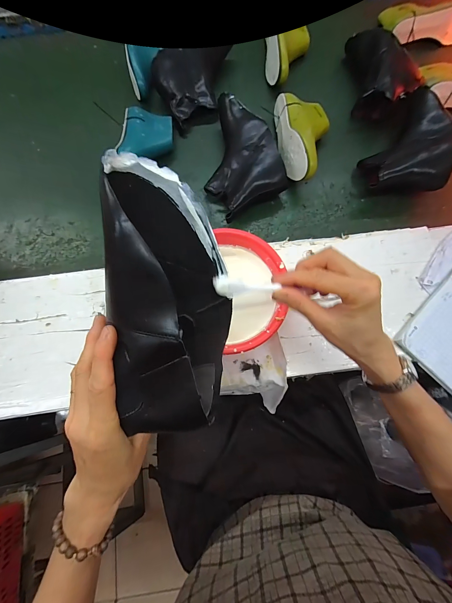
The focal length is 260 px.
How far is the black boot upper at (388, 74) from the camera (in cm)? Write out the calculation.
Edges: (379, 26), (379, 121)
Actual size ~ 22.0 cm
Size in the image = 121 - 26 = 95 px
Distance from the camera = focal length * actual size / size in the image = 260 * 22.0 / 95 = 60.2 cm
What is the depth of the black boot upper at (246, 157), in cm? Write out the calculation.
Edges: (229, 93), (229, 222)
Actual size ~ 26.8 cm
Size in the image = 222 - 93 = 129 px
Distance from the camera = focal length * actual size / size in the image = 260 * 26.8 / 129 = 54.0 cm
